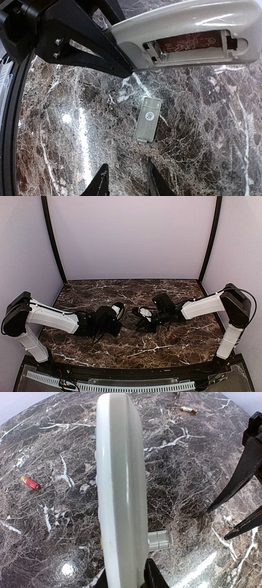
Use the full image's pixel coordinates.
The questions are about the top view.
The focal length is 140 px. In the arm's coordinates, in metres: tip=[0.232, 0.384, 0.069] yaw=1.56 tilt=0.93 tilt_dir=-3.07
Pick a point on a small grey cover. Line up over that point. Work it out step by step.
Small grey cover: at (148, 119)
Going straight down, the gripper lands at: (133, 167)
Error right in the image ≈ 0.019 m
Error up in the image ≈ 0.057 m
Image right, in the arm's axes = (cos(yaw), sin(yaw)) = (cos(1.56), sin(1.56)) = (0.011, 1.000)
Image up, in the arm's axes = (-sin(yaw), cos(yaw)) = (-1.000, 0.011)
Move = error right * image right + error up * image up = 0.019 * (0.011, 1.000) + 0.057 * (-1.000, 0.011) = (-0.057, 0.020) m
Goal = tip + move = (0.232, 0.384) + (-0.057, 0.020) = (0.175, 0.404) m
Distance to move = sqrt((-0.057)^2 + 0.020^2) = 0.060 m
Already lined up (within 0.02 m)? 0.060 >= 0.02, so no
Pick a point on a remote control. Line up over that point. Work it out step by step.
Remote control: at (192, 24)
Going straight down, the gripper lands at: (133, 167)
Error right in the image ≈ 0.043 m
Error up in the image ≈ 0.067 m
Image right, in the arm's axes = (cos(yaw), sin(yaw)) = (cos(1.56), sin(1.56)) = (0.011, 1.000)
Image up, in the arm's axes = (-sin(yaw), cos(yaw)) = (-1.000, 0.011)
Move = error right * image right + error up * image up = 0.043 * (0.011, 1.000) + 0.067 * (-1.000, 0.011) = (-0.067, 0.044) m
Goal = tip + move = (0.232, 0.384) + (-0.067, 0.044) = (0.165, 0.428) m
Distance to move = sqrt((-0.067)^2 + 0.044^2) = 0.080 m
Already lined up (within 0.02 m)? 0.080 >= 0.02, so no
